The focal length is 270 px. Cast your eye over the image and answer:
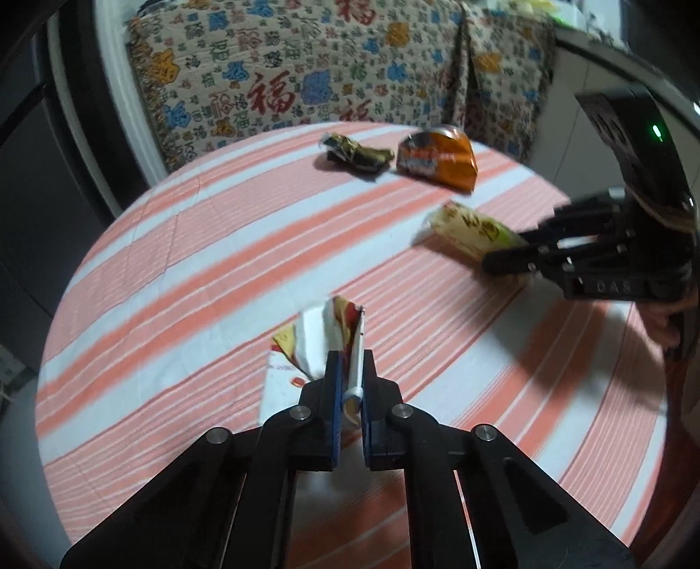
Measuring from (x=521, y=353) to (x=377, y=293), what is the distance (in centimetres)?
10.6

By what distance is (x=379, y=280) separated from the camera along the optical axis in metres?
0.183

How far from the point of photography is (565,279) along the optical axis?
110 millimetres

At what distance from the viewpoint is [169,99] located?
397mm

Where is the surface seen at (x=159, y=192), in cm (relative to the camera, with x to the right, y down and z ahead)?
(-25.3, -13.0, 28.3)

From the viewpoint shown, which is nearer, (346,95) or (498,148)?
(346,95)

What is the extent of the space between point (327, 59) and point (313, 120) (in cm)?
18.3

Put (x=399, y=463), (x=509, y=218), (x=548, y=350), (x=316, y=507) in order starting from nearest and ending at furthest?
(x=399, y=463) → (x=316, y=507) → (x=548, y=350) → (x=509, y=218)

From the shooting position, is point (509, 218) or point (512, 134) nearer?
point (509, 218)

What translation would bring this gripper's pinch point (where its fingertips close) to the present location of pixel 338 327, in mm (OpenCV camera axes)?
(-4, -15, 8)

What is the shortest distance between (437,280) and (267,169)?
9.25 inches

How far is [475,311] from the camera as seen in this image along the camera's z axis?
0.166m

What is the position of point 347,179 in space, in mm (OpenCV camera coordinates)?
(0, -114, 266)

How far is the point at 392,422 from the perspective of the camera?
0.237 ft

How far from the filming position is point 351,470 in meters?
0.112

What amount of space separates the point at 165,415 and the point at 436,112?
3.564ft

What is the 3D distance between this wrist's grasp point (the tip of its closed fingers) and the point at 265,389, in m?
0.050

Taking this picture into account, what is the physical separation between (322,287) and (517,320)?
138mm

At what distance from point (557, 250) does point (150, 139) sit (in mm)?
735

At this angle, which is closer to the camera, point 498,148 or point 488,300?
point 488,300

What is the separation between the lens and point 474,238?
0.175 meters

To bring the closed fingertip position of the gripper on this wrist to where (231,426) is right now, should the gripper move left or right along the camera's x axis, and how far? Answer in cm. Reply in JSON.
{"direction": "left", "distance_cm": 6.3}

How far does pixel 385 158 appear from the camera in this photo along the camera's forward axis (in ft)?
0.826

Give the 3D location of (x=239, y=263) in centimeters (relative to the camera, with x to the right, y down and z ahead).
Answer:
(-8.3, -1.9, 19.7)

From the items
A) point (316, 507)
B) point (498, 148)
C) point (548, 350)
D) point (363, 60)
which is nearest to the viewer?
point (316, 507)

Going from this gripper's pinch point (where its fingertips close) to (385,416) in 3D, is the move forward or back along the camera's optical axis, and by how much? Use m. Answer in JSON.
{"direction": "back", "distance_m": 0.054}

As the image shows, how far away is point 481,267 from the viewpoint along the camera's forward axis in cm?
19.0
